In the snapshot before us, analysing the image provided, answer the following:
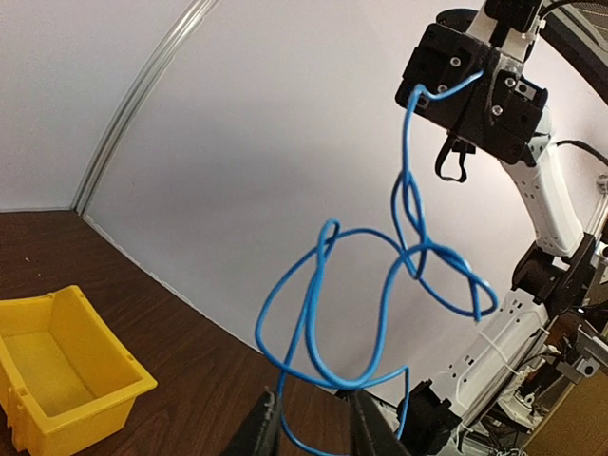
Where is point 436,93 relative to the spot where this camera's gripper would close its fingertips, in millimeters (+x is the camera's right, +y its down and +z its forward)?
(83, -151, 98)

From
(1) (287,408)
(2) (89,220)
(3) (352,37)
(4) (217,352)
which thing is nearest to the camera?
(1) (287,408)

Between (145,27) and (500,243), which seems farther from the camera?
(500,243)

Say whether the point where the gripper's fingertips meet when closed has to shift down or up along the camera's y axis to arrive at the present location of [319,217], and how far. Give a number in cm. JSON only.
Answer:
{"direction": "up", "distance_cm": 9.2}

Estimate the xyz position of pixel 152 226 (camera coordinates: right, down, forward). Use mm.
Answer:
(-329, -23, 605)

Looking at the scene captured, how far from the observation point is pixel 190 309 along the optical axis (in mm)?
537

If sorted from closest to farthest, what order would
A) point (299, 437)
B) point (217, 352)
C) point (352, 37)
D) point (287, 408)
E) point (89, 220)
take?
1. point (299, 437)
2. point (287, 408)
3. point (217, 352)
4. point (352, 37)
5. point (89, 220)

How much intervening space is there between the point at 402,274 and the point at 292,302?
220mm

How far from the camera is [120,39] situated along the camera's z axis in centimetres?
44.0

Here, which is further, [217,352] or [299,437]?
[217,352]

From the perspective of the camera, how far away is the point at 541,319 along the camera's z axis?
13.99 inches

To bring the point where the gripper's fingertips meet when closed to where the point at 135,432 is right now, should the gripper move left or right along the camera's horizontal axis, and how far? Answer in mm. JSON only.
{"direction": "left", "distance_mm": 175}

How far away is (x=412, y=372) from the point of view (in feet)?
2.03

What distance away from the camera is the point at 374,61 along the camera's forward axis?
566 millimetres

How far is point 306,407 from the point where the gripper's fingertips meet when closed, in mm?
433

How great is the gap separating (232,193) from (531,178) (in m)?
0.50

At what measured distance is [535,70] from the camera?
535mm

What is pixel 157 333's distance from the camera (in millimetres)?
413

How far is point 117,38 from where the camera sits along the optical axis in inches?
16.99

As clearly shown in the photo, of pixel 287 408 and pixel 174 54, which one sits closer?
pixel 287 408

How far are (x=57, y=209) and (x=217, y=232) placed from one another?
14.48 inches

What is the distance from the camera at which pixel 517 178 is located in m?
0.32

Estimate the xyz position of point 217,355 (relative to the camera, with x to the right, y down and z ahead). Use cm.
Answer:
(-14.8, 18.4, 46.1)

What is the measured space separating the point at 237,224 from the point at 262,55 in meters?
0.35

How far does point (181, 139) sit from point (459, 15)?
540mm

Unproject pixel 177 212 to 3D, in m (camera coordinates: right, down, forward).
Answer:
(-0.270, -0.051, 0.601)

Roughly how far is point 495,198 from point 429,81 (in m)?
0.49
